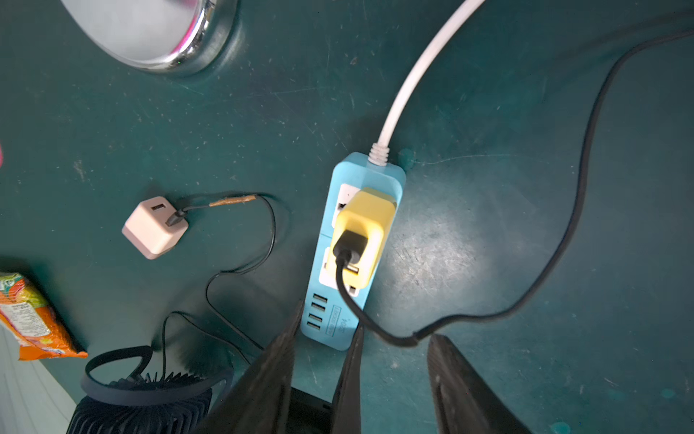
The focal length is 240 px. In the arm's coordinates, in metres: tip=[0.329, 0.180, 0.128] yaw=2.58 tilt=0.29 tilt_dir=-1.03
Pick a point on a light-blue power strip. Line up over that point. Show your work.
Light-blue power strip: at (360, 173)
Spot straight below the gripper: (389, 228)
Error right in the image ≈ -0.016 m
Error up in the image ≈ 0.050 m
Image right, in the arm's axes = (cos(yaw), sin(yaw)) = (cos(2.58), sin(2.58)) = (-0.846, 0.533)
Image up, in the arm's axes = (-sin(yaw), cos(yaw)) = (-0.533, -0.846)
Move = error right · image right + error up · image up = -0.016 · (-0.846, 0.533) + 0.050 · (-0.533, -0.846) = (-0.013, -0.051) m
Goal = tip + move = (0.329, 0.180) + (-0.013, -0.051) = (0.316, 0.129) m
Length of the move = √((-0.013)² + (-0.051)²) = 0.053 m
Lined up to begin with (within 0.02 m)? 0.053 ≥ 0.02, so no
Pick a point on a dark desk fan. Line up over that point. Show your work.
Dark desk fan: at (142, 405)
Spot straight below the gripper: (389, 228)
Error right in the image ≈ -0.225 m
Error up in the image ≈ -0.169 m
Image right, in the arm's axes = (cos(yaw), sin(yaw)) = (cos(2.58), sin(2.58)) = (-0.846, 0.533)
Image up, in the arm's axes = (-sin(yaw), cos(yaw)) = (-0.533, -0.846)
Move = error right · image right + error up · image up = -0.225 · (-0.846, 0.533) + (-0.169) · (-0.533, -0.846) = (0.280, 0.023) m
Goal = tip + move = (0.329, 0.180) + (0.280, 0.023) = (0.609, 0.203) m
Length of the move = √(0.280² + 0.023²) = 0.281 m
Lined up to begin with (within 0.02 m)? 0.281 ≥ 0.02, so no
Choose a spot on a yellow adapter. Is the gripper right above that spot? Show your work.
Yellow adapter: at (369, 222)
Spot straight below the gripper: (389, 228)
Error right in the image ≈ -0.004 m
Error up in the image ≈ 0.032 m
Image right, in the arm's axes = (cos(yaw), sin(yaw)) = (cos(2.58), sin(2.58)) = (-0.846, 0.533)
Image up, in the arm's axes = (-sin(yaw), cos(yaw)) = (-0.533, -0.846)
Move = error right · image right + error up · image up = -0.004 · (-0.846, 0.533) + 0.032 · (-0.533, -0.846) = (-0.014, -0.029) m
Goal = tip + move = (0.329, 0.180) + (-0.014, -0.029) = (0.315, 0.151) m
Length of the move = √((-0.014)² + (-0.029)²) = 0.032 m
Lined up (within 0.02 m)? 0.032 ≥ 0.02, so no
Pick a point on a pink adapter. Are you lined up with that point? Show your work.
Pink adapter: at (153, 227)
Spot straight below the gripper: (389, 228)
Error right in the image ≈ -0.221 m
Error up in the image ≈ -0.011 m
Image right, in the arm's axes = (cos(yaw), sin(yaw)) = (cos(2.58), sin(2.58)) = (-0.846, 0.533)
Image up, in the arm's axes = (-sin(yaw), cos(yaw)) = (-0.533, -0.846)
Move = error right · image right + error up · image up = -0.221 · (-0.846, 0.533) + (-0.011) · (-0.533, -0.846) = (0.193, -0.108) m
Goal = tip + move = (0.329, 0.180) + (0.193, -0.108) = (0.522, 0.072) m
Length of the move = √(0.193² + (-0.108)²) = 0.221 m
Lined up (within 0.02 m)? 0.221 ≥ 0.02, so no
